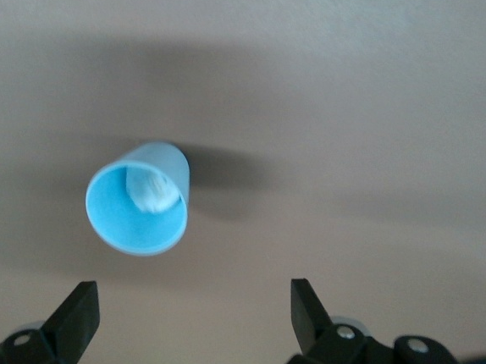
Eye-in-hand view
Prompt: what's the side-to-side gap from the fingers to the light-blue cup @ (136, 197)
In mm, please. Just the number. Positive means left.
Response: +68

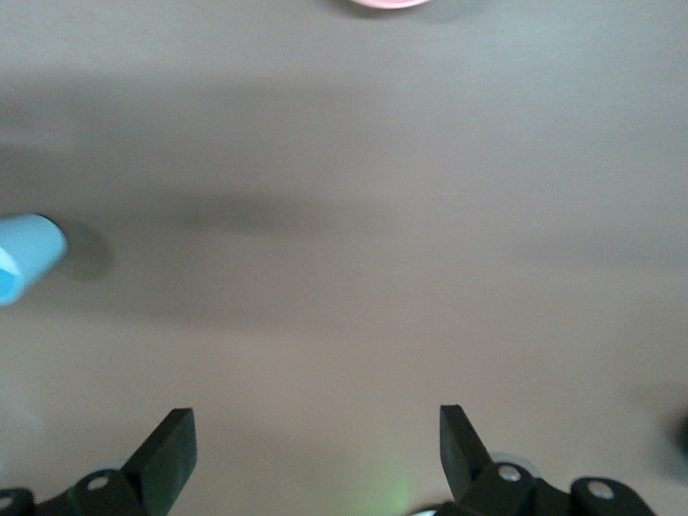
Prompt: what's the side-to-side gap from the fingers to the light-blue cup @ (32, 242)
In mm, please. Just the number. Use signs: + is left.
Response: +311

